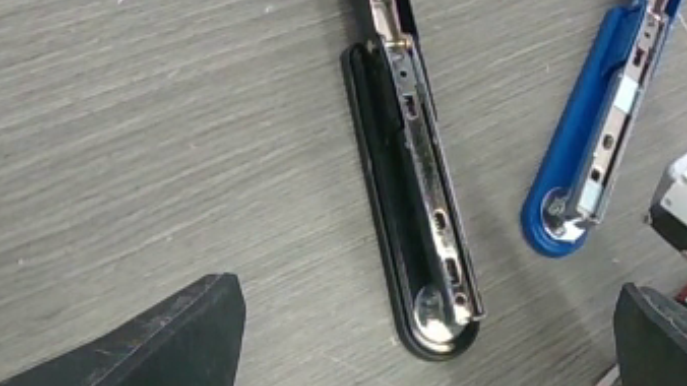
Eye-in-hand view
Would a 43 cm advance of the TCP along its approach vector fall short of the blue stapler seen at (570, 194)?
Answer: no
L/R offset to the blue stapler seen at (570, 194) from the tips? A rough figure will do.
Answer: 7 cm right
